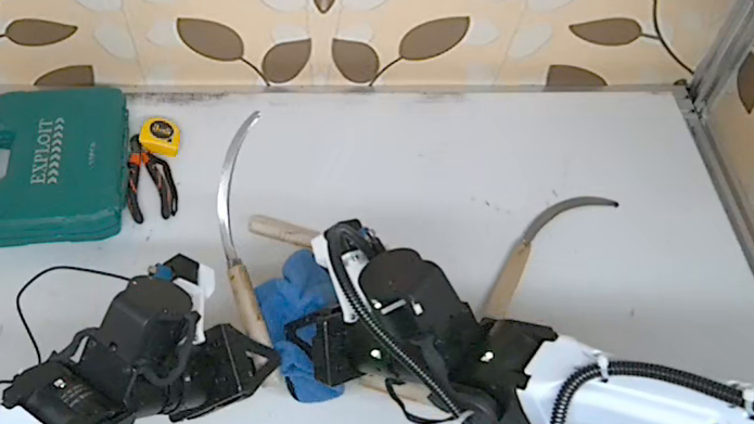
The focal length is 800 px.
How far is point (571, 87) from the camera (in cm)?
125.9
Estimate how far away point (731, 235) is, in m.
1.07
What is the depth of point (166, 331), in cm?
63.4
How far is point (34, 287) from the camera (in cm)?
74.2
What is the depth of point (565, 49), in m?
1.20
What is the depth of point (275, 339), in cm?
81.2
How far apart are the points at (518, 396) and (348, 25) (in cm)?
70.4
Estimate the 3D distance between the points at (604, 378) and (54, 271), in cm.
48.3
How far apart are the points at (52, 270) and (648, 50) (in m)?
0.93
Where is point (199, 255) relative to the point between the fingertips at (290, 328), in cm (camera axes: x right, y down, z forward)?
-9.0, -8.1, -5.1
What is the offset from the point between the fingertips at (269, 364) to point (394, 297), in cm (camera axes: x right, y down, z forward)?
10.0, -9.5, -17.2
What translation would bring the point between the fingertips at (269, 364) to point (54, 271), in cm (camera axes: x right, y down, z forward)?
-20.3, -10.1, -5.2
